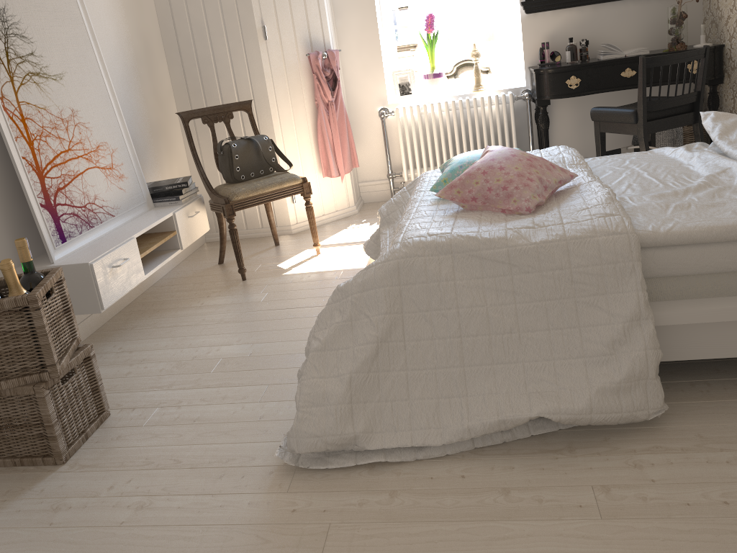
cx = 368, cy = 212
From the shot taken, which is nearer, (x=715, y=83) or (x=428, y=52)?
(x=715, y=83)

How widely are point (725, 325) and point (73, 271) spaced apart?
2.24 m

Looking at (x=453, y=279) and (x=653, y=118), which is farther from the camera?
(x=653, y=118)

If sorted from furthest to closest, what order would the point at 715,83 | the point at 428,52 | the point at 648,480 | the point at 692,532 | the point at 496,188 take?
the point at 428,52, the point at 715,83, the point at 496,188, the point at 648,480, the point at 692,532

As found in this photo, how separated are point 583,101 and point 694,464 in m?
3.13

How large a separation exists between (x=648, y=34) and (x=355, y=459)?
3.54 meters

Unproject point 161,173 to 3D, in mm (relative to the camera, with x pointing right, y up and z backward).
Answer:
(-1221, 232, -3746)

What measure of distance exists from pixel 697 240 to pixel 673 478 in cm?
64

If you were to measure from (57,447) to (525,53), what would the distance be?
3555mm

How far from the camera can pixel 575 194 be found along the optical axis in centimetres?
211

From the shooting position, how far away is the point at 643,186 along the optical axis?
225cm

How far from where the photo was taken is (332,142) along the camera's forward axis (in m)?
4.18

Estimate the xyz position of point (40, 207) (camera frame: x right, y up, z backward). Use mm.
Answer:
(-1283, 19, -2485)

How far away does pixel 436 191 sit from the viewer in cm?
238

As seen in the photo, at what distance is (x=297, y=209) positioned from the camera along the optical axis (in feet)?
13.6

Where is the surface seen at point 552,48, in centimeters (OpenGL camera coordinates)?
(122, 109, -423)

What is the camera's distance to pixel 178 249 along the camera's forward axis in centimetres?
318

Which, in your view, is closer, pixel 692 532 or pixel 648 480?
pixel 692 532

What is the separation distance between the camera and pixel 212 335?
8.91 ft

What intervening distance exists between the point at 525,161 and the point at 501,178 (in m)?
0.12

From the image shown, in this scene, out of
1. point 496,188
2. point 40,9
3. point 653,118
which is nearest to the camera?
point 496,188

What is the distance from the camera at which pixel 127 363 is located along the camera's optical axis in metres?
2.56

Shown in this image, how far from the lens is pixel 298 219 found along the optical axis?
415cm
